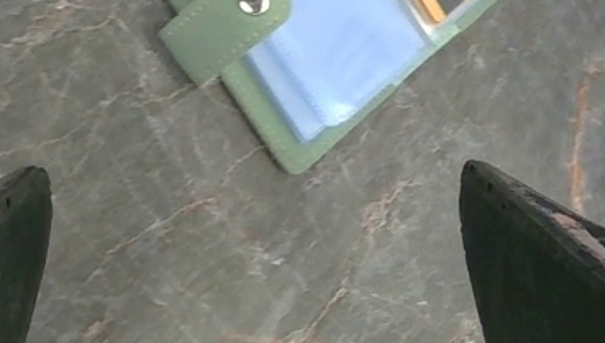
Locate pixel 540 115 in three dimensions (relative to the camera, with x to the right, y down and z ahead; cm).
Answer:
(10.3, -2.5, 31.2)

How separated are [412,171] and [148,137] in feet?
0.340

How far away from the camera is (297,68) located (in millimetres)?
237

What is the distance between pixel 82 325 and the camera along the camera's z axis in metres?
0.201

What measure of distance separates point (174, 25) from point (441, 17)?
11.5 centimetres

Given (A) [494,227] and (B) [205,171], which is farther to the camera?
(B) [205,171]

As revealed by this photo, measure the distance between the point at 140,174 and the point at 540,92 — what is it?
18.6 cm

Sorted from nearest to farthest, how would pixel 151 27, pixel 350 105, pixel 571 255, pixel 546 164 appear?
pixel 571 255, pixel 151 27, pixel 350 105, pixel 546 164

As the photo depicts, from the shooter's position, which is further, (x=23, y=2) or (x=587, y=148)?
(x=587, y=148)

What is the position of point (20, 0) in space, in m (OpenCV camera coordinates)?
(-0.083, -0.050, 0.200)

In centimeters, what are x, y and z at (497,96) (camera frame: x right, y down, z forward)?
(8.1, -3.2, 30.0)

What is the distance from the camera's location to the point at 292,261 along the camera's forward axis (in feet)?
0.785

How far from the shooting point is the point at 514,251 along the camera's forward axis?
12.0 cm

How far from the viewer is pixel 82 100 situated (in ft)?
0.680

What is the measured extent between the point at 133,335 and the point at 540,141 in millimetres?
191

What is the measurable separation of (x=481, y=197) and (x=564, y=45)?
219 mm

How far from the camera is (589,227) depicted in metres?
0.111

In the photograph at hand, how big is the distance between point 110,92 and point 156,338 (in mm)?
74

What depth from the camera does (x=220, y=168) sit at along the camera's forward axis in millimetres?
229

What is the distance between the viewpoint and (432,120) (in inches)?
10.98

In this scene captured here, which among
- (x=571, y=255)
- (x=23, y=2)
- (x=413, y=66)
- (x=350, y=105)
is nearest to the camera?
(x=571, y=255)

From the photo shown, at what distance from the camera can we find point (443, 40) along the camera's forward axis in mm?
279

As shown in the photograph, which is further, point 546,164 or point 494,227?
point 546,164
